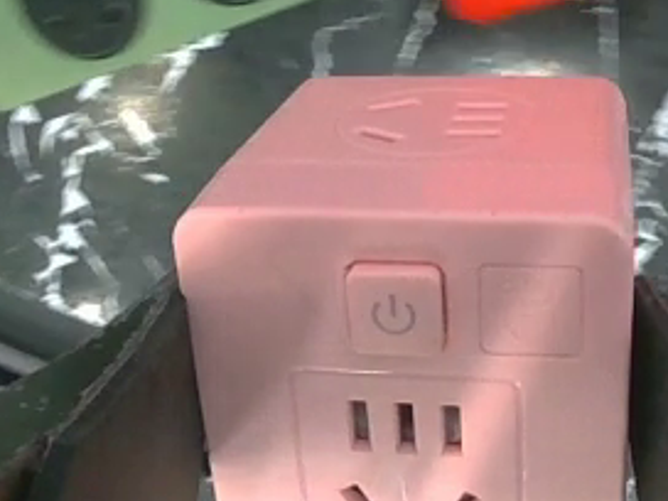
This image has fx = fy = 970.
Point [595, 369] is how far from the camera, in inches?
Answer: 4.7 inches.
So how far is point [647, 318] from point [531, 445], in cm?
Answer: 2.2 centimetres.
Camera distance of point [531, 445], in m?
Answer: 0.126 metres.
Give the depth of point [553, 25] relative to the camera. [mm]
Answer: 261 millimetres.
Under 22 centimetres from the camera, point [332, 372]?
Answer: Yep.
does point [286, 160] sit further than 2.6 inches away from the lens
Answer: Yep.
